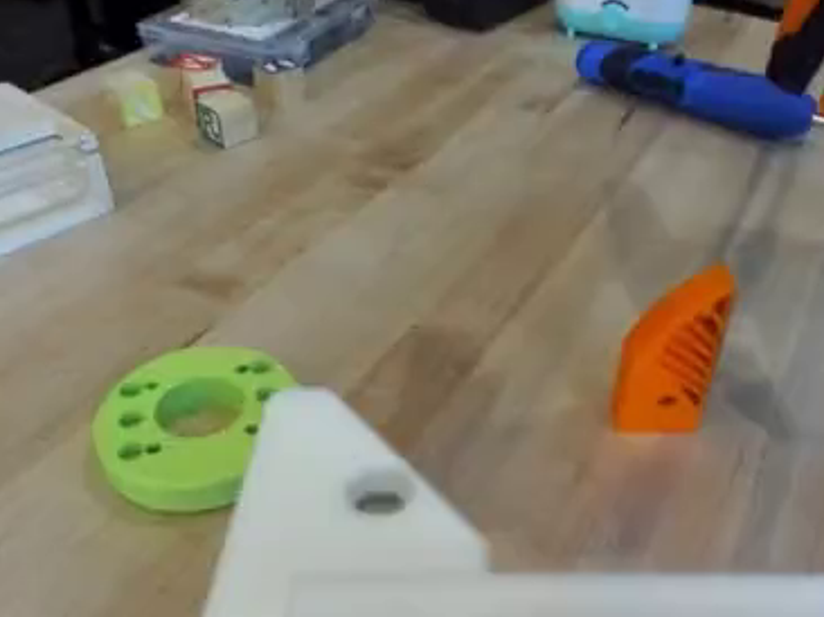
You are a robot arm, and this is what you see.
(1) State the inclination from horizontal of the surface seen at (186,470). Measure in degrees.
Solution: 8
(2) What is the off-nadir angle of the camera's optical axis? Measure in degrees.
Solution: 52
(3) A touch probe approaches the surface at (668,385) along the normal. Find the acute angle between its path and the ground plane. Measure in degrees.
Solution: 0
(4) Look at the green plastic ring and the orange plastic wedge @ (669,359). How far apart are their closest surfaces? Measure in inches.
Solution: 5.8
